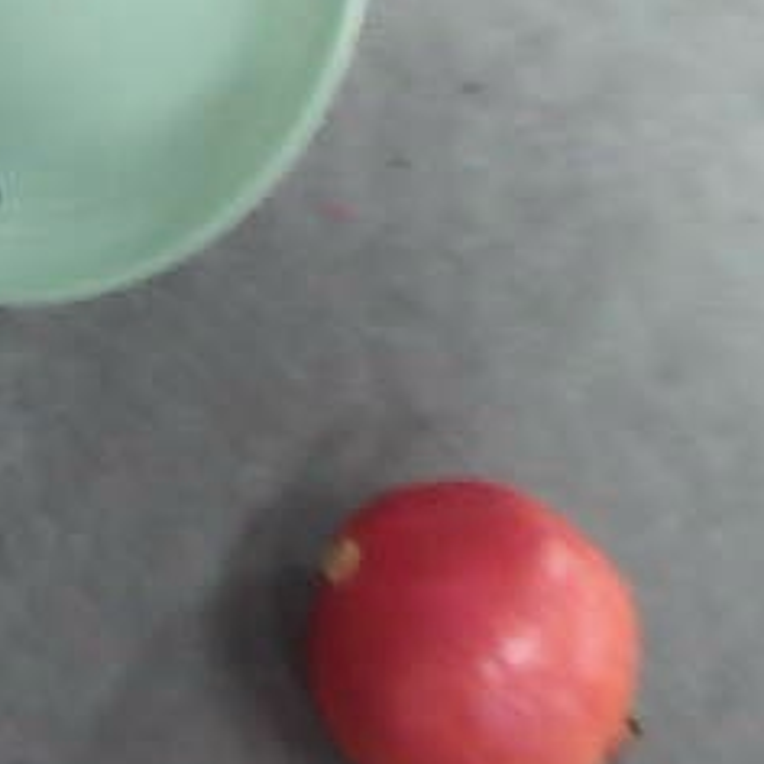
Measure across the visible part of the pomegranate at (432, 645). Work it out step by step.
True size ≈ 8.1 cm
Endpoints: (310, 629), (635, 672)
Size in pixels = √((635 − 310)² + (672 − 629)²) = 328 px
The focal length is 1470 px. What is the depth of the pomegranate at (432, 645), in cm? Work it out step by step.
Distance = focal length × true size / size in pixels = 1470 × 8.1 / 328 = 36.3 cm
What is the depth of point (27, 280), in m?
0.39
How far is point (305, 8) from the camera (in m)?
0.36
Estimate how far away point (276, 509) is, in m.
0.43
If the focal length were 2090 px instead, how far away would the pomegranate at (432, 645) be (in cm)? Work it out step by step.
Distance = focal length × true size / size in pixels = 2090 × 8.1 / 328 = 51.6 cm
